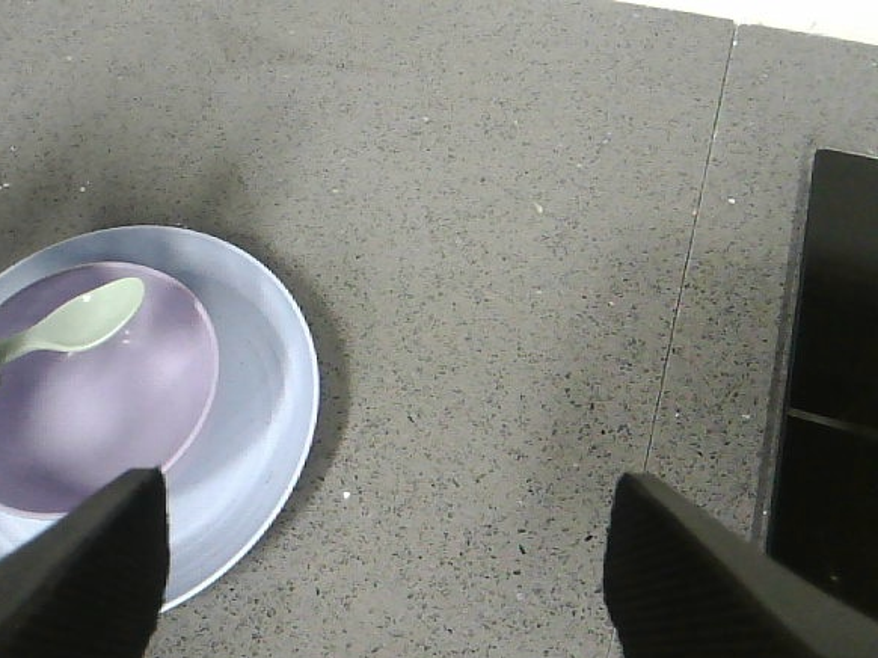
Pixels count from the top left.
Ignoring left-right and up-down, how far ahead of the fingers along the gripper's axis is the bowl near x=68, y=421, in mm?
The remaining forward travel before the fingers are even with the bowl near x=68, y=421 is 262 mm.
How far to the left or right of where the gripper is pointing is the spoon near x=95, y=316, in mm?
Compared with the fingertips, the spoon near x=95, y=316 sits off to the side by 140 mm left.
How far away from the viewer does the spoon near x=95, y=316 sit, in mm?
The camera's distance to the spoon near x=95, y=316 comes out to 356 mm.
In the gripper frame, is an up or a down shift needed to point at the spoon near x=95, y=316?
For pointing at the spoon near x=95, y=316, the required vertical shift in the tool frame is down.
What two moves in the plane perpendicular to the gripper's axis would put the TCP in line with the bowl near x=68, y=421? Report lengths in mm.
The in-plane displacement from the gripper axis to the bowl near x=68, y=421 amounts to 174 mm left and 117 mm down.
